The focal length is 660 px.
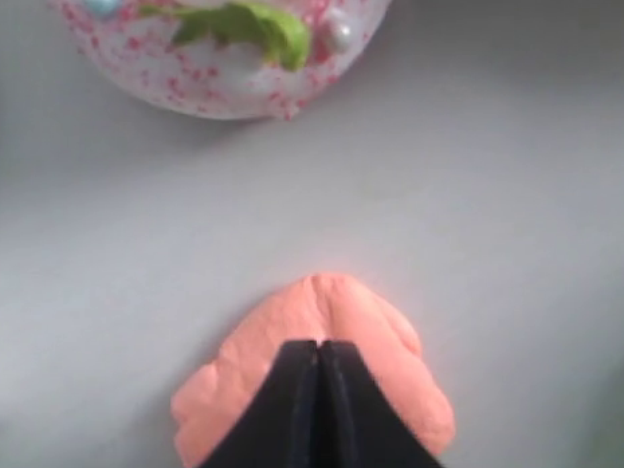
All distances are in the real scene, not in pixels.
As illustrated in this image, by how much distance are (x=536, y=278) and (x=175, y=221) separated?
84mm

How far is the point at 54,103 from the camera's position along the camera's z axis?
14.9 cm

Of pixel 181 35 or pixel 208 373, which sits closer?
pixel 181 35

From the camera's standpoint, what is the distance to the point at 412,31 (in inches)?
5.83

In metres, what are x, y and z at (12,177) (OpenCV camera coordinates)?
(-0.067, -0.013, 0.150)

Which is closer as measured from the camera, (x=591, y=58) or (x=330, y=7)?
(x=330, y=7)

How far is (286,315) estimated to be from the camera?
14.2cm

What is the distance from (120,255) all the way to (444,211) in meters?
0.075

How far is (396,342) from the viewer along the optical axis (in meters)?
0.142

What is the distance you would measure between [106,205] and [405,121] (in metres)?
0.071

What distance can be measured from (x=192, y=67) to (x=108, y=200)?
5.0 cm

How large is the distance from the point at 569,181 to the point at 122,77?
0.327 feet

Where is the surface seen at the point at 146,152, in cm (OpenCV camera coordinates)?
(-3.7, -1.9, 15.0)

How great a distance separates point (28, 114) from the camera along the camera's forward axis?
0.149m

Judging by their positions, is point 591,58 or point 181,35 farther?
point 591,58

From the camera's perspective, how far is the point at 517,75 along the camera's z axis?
14.9 centimetres

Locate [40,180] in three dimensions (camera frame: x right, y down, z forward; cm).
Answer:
(-6.1, -1.2, 15.0)

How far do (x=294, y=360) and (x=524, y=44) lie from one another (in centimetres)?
9.1

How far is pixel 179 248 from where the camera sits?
15.1 cm

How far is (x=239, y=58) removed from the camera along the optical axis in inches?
4.36

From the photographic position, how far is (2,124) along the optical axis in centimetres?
14.9
